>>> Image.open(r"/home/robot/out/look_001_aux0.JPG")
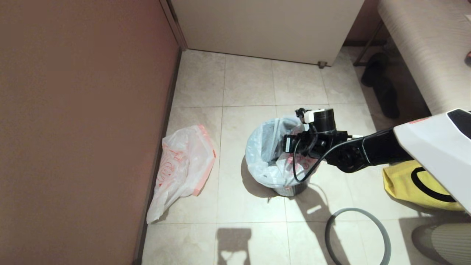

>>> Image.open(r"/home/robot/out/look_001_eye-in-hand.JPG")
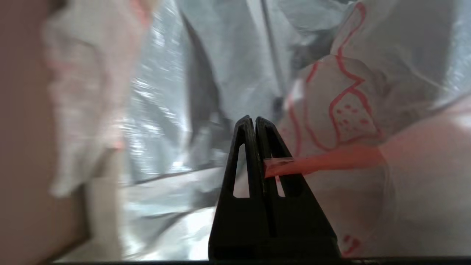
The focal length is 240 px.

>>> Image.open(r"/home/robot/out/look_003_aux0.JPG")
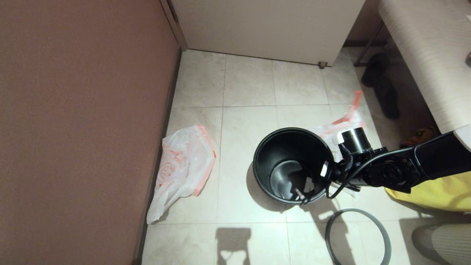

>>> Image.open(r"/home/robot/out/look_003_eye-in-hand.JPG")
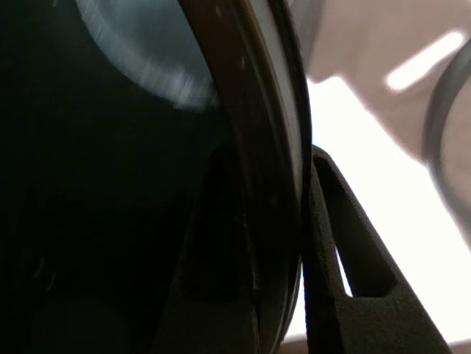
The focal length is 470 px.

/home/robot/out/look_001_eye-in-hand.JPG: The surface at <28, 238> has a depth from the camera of 545mm.
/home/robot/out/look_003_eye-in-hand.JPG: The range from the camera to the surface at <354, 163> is 451mm.
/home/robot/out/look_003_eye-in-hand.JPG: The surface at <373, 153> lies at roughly 443mm from the camera.
